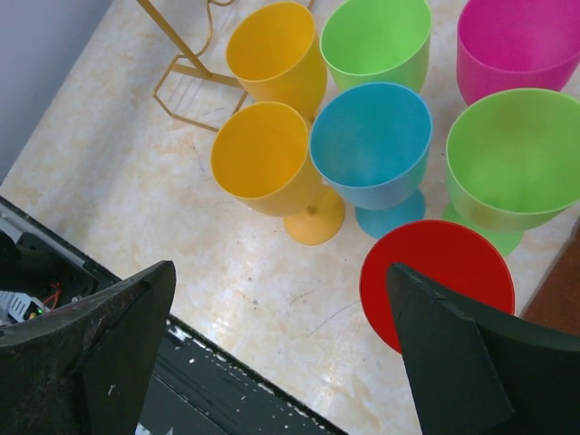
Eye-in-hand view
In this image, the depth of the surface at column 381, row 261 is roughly 21.9 centimeters.
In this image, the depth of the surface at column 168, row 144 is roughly 53.4 centimeters.
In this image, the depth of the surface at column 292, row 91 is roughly 30.5 centimeters.
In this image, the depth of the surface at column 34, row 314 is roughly 52.4 centimeters.
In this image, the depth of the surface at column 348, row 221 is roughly 40.3 centimeters.
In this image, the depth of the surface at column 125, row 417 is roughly 10.5 centimeters.
